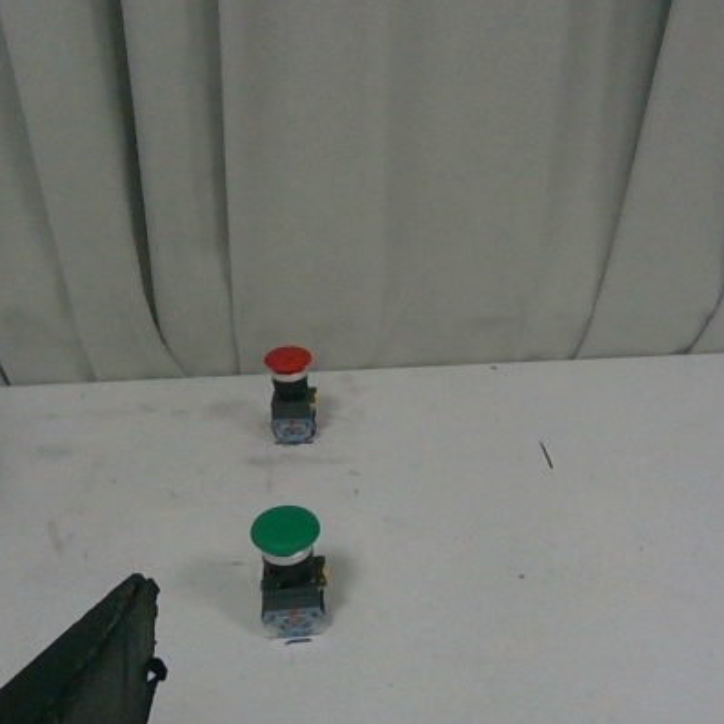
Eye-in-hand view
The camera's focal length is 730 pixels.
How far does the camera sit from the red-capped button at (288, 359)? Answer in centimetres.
57.9 centimetres.

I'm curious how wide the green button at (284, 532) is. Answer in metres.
0.037 metres.

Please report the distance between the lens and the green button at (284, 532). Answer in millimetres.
402 millimetres.

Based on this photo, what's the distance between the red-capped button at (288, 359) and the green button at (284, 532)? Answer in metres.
0.209 metres.

